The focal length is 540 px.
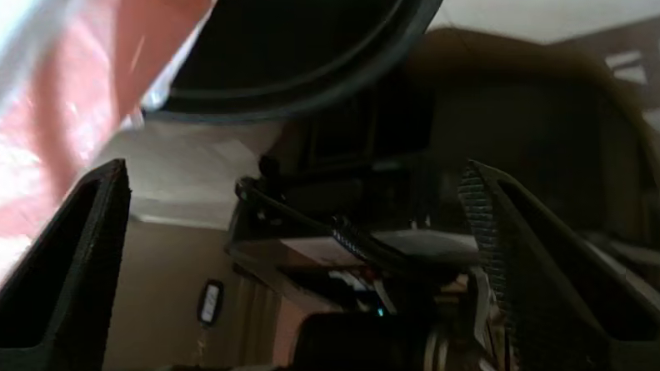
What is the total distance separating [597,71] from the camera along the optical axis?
2.191 feet

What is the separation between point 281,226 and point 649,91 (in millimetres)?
471

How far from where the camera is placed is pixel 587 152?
22.98 inches

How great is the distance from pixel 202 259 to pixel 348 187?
893 millimetres

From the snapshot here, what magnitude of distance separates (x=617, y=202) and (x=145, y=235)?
1.131m

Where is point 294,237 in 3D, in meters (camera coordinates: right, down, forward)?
(-0.039, 0.054, 0.562)

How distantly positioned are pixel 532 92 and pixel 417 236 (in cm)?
24.1

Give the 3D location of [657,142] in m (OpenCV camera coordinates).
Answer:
(0.439, -0.057, 0.794)

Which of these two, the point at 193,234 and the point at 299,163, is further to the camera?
the point at 193,234

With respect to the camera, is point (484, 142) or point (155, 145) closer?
point (484, 142)

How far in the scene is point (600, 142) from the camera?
1.972 feet

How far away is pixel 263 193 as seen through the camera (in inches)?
22.44

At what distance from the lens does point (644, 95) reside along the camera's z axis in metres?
0.703

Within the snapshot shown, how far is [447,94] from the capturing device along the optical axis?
2.117 feet

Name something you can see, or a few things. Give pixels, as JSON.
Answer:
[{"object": "bin", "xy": [327, 10]}]

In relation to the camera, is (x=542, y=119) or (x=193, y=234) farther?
(x=193, y=234)

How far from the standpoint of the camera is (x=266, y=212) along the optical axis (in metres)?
0.583

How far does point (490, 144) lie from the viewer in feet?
1.883
